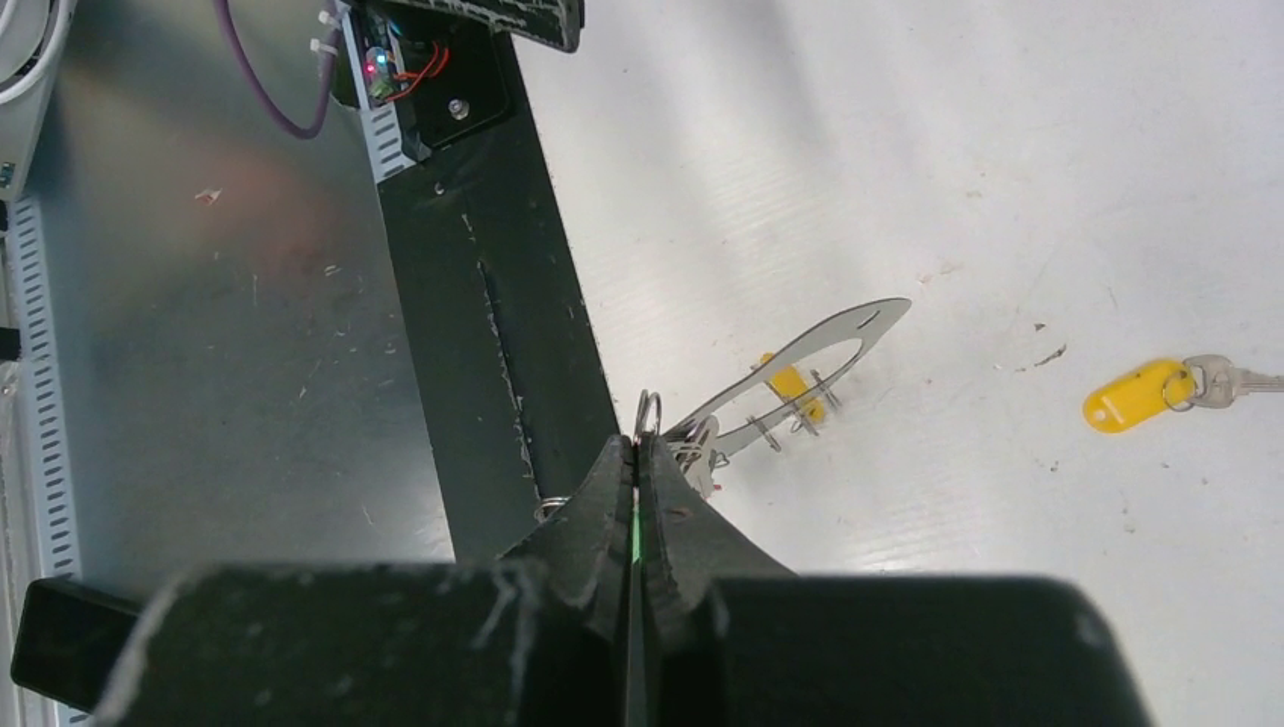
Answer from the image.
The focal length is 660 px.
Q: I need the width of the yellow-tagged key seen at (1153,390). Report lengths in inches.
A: 0.9 inches
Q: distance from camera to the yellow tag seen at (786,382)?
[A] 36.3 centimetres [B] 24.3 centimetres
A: A
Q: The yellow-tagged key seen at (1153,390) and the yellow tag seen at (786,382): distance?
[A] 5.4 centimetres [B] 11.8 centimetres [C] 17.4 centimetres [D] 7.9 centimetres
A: C
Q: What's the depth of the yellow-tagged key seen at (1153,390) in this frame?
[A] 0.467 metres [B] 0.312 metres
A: B
